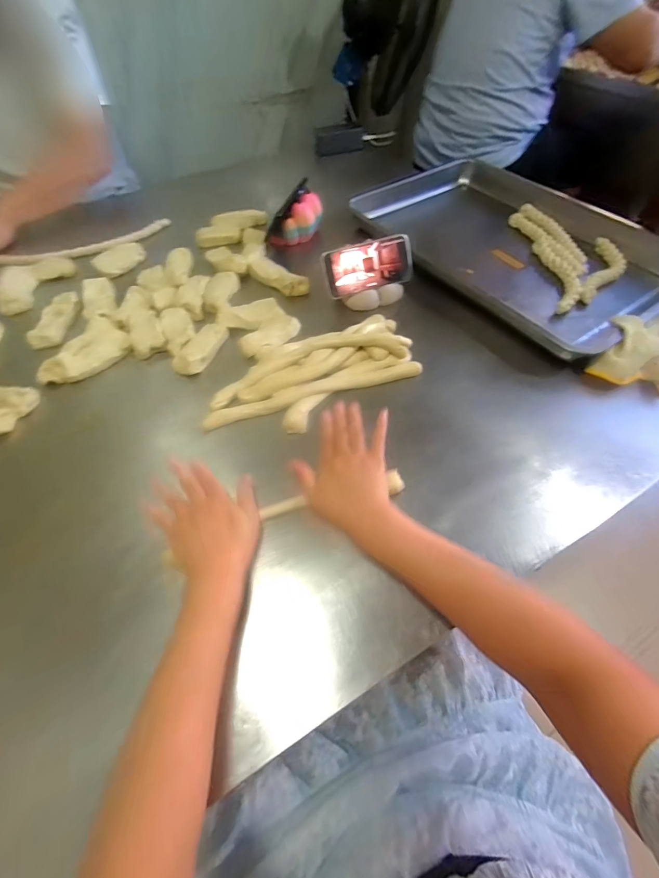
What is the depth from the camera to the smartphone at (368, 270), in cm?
63.7
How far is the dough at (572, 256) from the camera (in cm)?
70.4
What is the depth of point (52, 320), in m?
0.623
